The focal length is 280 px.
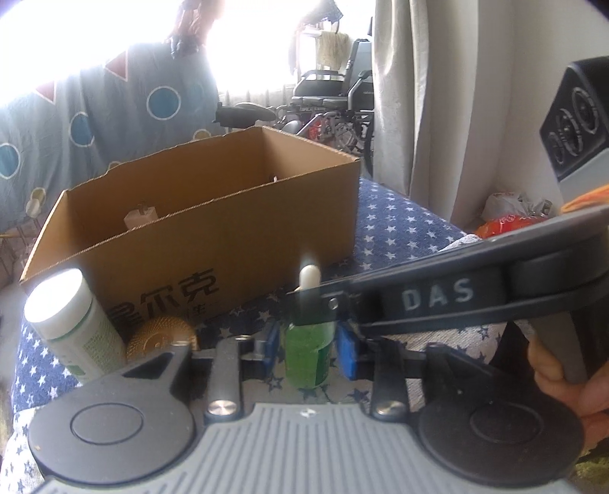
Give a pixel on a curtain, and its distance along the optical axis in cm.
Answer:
[411,106], 99.1 cm

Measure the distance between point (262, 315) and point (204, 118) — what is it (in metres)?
1.811

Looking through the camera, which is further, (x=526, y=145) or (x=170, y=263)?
(x=526, y=145)

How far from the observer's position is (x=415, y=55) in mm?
799

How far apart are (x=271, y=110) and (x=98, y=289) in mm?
1577

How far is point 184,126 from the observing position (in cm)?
159.1

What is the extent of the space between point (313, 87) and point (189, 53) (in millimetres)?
818

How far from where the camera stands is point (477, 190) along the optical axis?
1231mm

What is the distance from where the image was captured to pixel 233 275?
0.815ft

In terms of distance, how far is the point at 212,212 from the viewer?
20.3cm

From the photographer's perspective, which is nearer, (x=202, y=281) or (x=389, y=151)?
(x=202, y=281)

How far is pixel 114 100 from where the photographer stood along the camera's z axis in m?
1.214

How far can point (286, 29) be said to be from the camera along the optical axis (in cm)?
153.5

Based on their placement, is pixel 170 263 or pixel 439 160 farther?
pixel 439 160

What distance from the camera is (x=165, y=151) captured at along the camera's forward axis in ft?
1.122

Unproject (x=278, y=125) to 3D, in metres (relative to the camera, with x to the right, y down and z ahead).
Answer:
(-0.165, -0.818, 1.599)

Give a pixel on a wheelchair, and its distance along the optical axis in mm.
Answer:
(331, 87), 1649 mm

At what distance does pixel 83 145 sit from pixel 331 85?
1.644m

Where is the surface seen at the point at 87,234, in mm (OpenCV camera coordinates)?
(-315, -35, 320)
